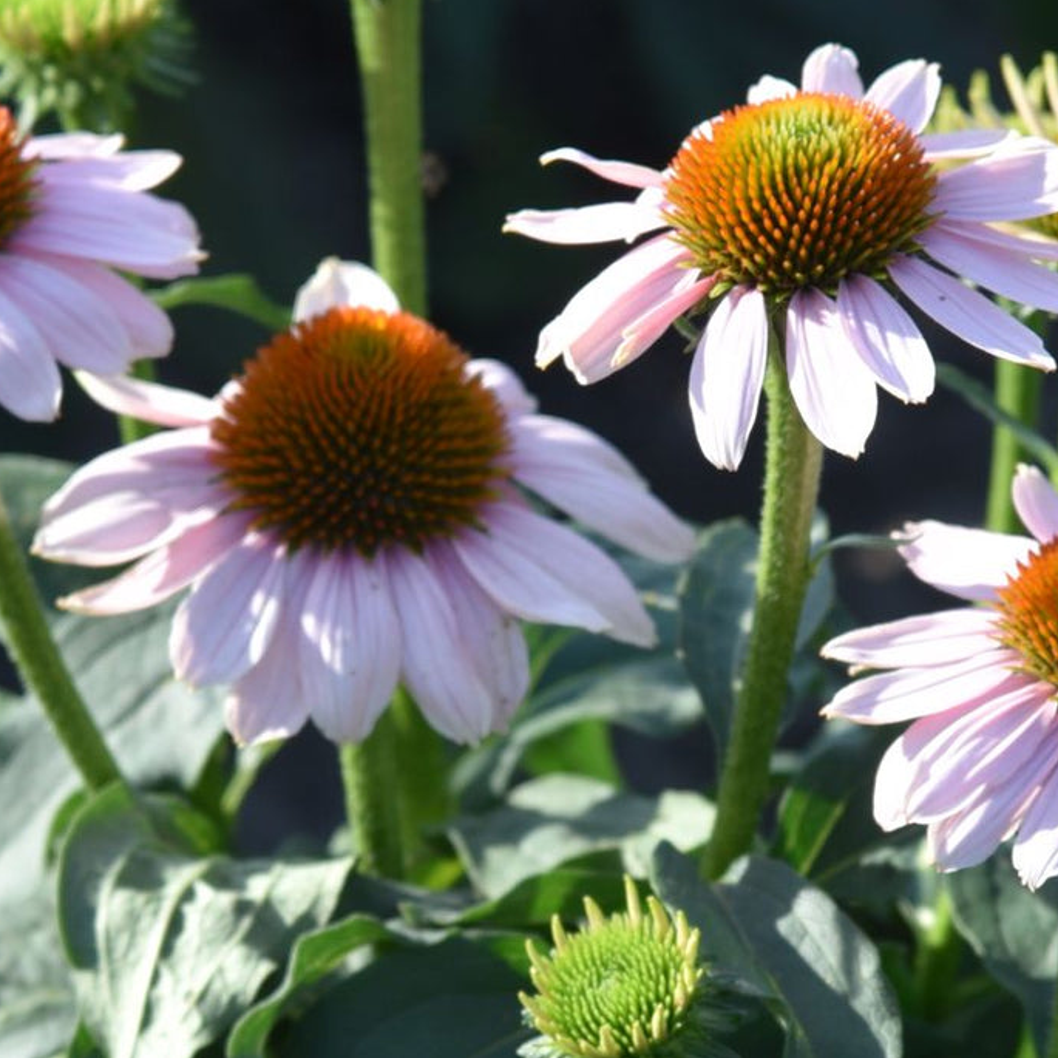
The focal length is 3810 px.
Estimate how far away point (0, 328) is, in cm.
43.9
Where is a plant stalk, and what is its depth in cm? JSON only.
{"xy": [768, 618], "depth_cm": 45.6}
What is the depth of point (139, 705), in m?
0.507
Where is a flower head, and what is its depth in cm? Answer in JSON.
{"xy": [360, 521], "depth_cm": 44.9}
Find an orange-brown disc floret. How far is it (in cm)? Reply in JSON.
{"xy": [362, 434], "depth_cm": 44.7}
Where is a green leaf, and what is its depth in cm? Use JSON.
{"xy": [40, 783], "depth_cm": 51.1}
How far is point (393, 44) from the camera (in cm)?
50.9
